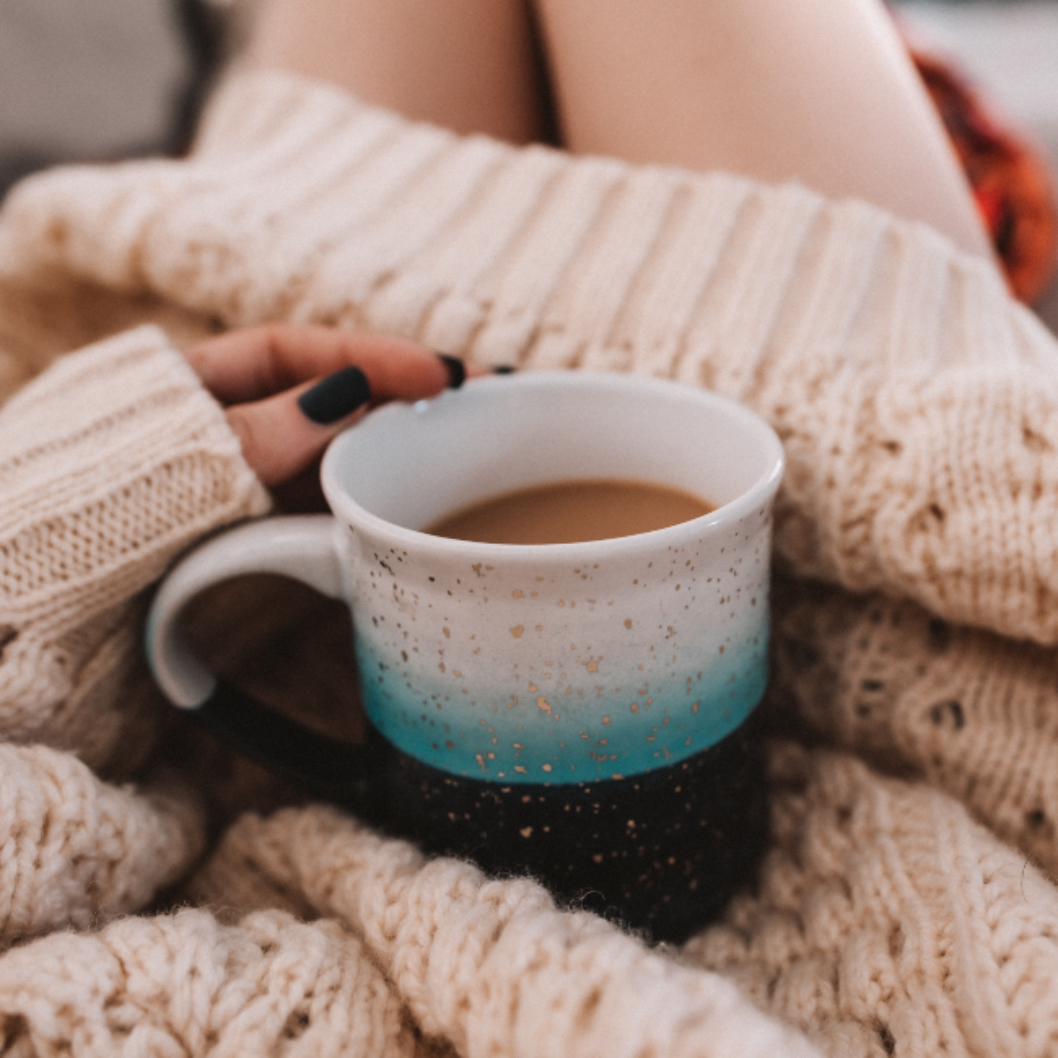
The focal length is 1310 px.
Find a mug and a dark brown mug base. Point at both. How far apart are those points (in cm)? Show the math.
Mug: pixel (533, 642), depth ≈ 24.5 cm
Dark brown mug base: pixel (603, 832), depth ≈ 26.2 cm
Gap in the image plane ≈ 4.2 cm
Depth gap = 26.2 − 24.5 = 1.7 cm
Straight-line distance = √(gap in the image plane² + depth gap²) = √(4.2² + 1.7²) = 4.5 cm
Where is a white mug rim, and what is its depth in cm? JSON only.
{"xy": [581, 547], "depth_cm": 23.6}
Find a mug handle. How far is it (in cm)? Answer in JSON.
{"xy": [228, 700], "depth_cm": 29.7}
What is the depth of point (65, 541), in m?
0.276
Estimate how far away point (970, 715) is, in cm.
30.5
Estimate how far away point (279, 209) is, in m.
0.359
